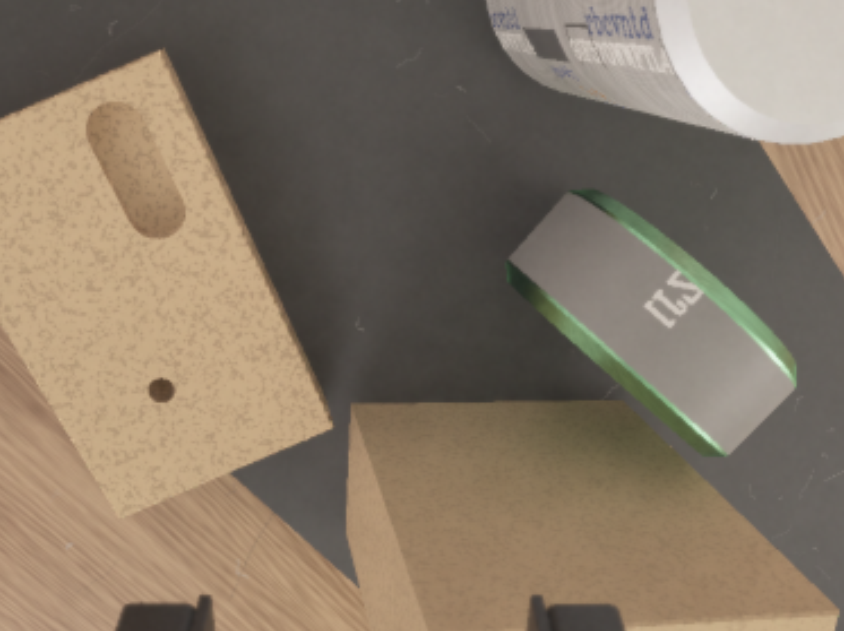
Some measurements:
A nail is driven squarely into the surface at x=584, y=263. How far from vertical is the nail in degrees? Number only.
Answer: 62
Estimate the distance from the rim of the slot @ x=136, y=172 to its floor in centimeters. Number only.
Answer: 0.7
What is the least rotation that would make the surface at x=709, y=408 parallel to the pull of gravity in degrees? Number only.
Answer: 81
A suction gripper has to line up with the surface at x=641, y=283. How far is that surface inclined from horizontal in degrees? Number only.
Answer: 40
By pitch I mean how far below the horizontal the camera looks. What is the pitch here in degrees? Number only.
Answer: 69
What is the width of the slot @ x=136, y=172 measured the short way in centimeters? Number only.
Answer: 1.6
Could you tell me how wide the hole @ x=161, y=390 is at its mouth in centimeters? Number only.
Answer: 0.8
